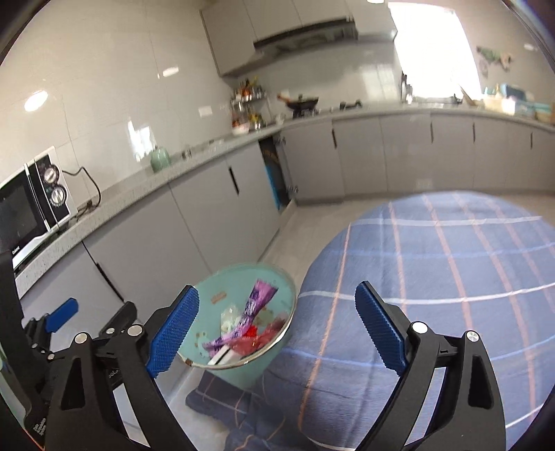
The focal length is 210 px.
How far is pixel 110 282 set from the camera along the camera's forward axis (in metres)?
0.494

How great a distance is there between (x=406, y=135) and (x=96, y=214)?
187.6 cm

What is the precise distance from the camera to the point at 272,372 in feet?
0.667

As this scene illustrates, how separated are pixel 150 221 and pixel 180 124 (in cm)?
112.3

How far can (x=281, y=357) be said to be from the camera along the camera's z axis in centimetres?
20.2

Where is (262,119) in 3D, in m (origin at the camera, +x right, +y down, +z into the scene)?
(-0.137, -1.216, 2.190)

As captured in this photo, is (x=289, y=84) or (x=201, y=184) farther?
(x=289, y=84)

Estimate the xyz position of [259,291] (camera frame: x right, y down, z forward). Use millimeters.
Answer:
(-28, 117, 381)

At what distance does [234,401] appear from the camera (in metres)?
0.351

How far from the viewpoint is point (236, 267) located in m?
0.412

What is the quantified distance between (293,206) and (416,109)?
137.9 centimetres

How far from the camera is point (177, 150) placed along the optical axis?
1405 millimetres

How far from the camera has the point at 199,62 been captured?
1.483m

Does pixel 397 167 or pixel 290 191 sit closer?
pixel 397 167

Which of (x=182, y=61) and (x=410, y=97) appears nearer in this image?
(x=182, y=61)

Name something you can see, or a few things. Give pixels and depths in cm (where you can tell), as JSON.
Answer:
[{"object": "purple wrapper", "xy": [257, 302], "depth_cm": 37.6}, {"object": "microwave", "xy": [31, 212]}, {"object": "grey countertop", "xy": [146, 184], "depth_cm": 61.4}, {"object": "green jar", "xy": [160, 160], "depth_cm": 115.7}, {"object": "wok", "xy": [302, 102], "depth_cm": 162.6}, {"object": "bin", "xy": [243, 371], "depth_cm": 24.1}]

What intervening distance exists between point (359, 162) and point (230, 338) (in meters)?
1.630

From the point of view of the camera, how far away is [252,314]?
14.58 inches
